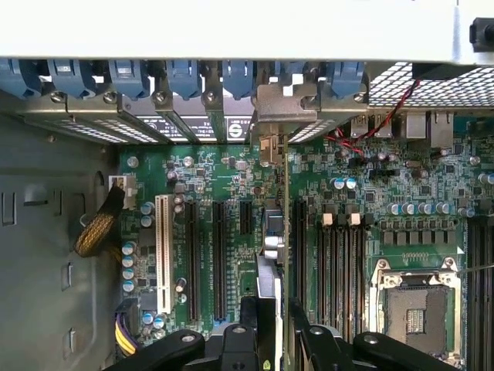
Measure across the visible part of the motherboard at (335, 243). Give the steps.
Physical size ≈ 28.7 cm
Endpoints: (123, 243), (488, 243)
Size in pixels = 488 - 123 = 365 px
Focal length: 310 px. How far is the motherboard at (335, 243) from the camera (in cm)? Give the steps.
Distance from the camera = focal length · physical size / size in pixels = 310 · 28.7 / 365 = 24.4 cm
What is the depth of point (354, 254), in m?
0.237
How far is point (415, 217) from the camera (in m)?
0.241
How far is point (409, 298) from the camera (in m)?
0.240
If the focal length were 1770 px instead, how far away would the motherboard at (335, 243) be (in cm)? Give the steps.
Distance from the camera = focal length · physical size / size in pixels = 1770 · 28.7 / 365 = 139.2 cm
